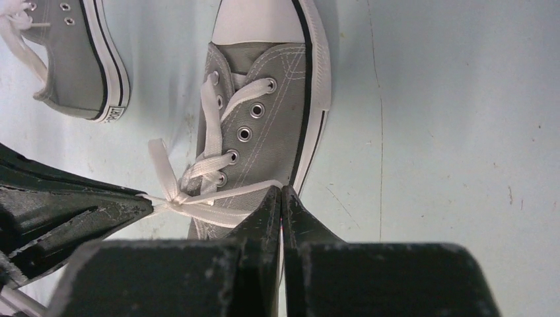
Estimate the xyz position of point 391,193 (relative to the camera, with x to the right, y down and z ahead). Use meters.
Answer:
(0.070, 0.022, 0.181)

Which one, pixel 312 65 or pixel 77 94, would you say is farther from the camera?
pixel 77 94

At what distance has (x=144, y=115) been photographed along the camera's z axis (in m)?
0.29

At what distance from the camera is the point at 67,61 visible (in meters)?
0.26

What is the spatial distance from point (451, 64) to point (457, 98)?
20mm

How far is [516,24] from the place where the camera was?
15.1cm

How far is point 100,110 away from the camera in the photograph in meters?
0.28

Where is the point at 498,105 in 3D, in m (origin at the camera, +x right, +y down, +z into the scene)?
(0.119, -0.029, 0.155)

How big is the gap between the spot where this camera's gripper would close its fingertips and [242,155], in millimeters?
43

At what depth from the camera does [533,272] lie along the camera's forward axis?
149mm

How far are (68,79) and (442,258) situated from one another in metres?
0.32

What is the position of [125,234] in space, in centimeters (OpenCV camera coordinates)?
(-17.2, 8.3, 30.9)

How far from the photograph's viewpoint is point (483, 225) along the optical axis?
0.16 m

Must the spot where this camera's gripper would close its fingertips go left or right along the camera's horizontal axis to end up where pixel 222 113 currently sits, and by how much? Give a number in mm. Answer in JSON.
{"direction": "left", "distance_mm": 37}

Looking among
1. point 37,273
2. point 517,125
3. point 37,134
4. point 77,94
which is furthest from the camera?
point 37,134

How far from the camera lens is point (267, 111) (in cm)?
17.5

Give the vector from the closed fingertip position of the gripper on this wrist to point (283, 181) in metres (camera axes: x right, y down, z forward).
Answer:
(0.002, -0.003, 0.033)

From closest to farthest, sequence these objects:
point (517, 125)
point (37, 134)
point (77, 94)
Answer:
point (517, 125) → point (77, 94) → point (37, 134)

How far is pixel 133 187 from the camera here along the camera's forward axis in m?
0.30

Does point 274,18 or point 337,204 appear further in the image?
point 337,204

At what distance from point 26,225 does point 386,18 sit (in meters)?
0.26

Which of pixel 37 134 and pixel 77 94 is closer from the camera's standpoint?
pixel 77 94

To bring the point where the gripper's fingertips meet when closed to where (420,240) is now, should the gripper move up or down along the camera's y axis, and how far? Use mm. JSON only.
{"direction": "down", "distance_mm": 32}

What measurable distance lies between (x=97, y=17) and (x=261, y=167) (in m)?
0.28

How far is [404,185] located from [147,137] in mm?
244

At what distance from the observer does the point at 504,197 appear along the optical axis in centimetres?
15.4

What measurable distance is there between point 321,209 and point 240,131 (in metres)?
0.08
